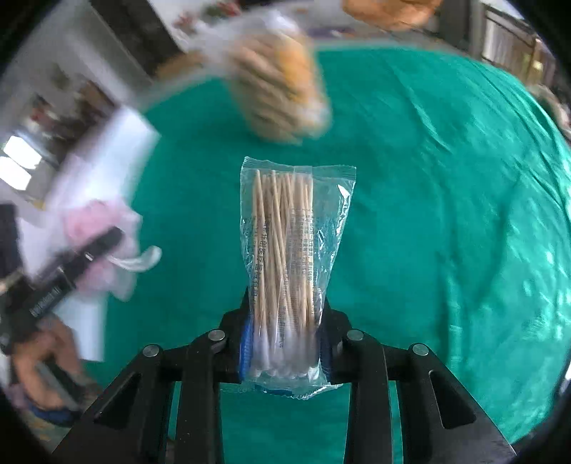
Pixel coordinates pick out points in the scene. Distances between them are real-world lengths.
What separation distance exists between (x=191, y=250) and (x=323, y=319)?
23.8 cm

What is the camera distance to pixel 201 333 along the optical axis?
23.4cm

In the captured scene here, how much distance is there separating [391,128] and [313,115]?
13.0 cm

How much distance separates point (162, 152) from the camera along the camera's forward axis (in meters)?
0.40

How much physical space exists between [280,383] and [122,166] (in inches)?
17.14

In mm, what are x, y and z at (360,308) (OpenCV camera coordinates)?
(74, 70, 196)

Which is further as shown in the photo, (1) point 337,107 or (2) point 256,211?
(1) point 337,107

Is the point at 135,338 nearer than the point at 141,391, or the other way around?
the point at 141,391

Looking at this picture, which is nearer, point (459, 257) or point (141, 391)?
point (141, 391)

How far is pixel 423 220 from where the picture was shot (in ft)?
0.68

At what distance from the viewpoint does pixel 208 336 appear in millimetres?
76

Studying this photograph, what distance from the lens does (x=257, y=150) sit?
1.030ft

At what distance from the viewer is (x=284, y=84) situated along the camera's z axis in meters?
0.17

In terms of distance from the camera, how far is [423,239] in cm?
20.0

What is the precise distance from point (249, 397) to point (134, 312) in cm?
22.3

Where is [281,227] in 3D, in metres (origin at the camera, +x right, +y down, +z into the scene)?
(-0.001, -0.004, 0.098)

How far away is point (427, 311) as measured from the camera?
0.17 m

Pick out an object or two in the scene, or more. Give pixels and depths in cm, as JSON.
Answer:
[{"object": "cloth", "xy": [428, 214], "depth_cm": 20.7}]
